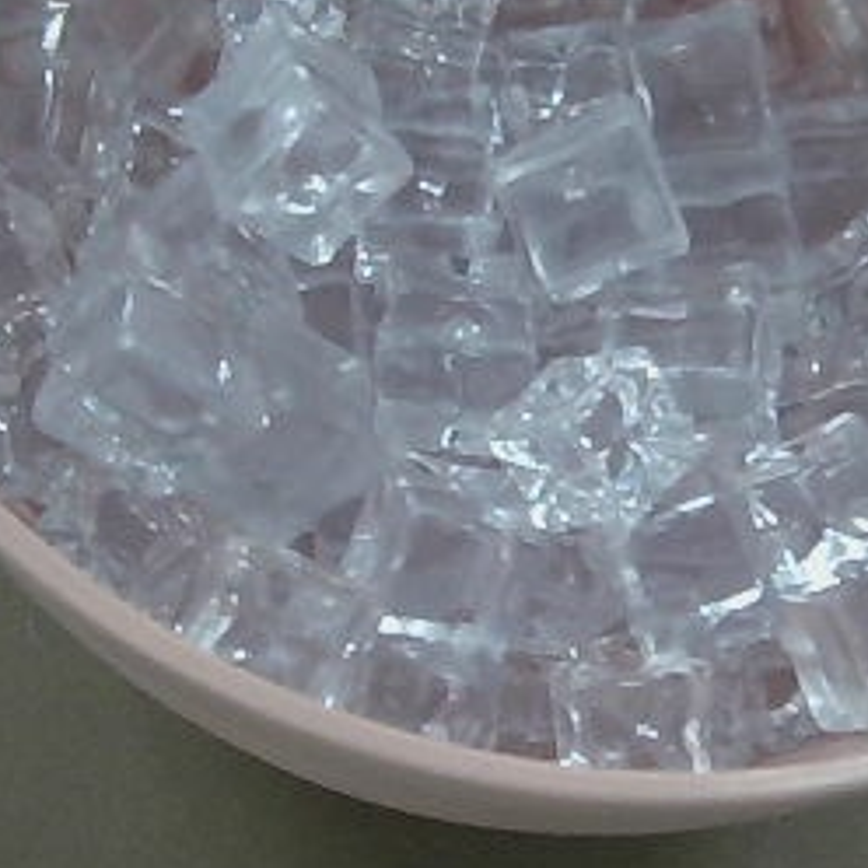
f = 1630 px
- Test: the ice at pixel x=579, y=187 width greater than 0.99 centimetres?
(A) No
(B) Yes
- B
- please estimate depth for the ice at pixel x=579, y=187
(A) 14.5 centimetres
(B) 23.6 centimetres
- B
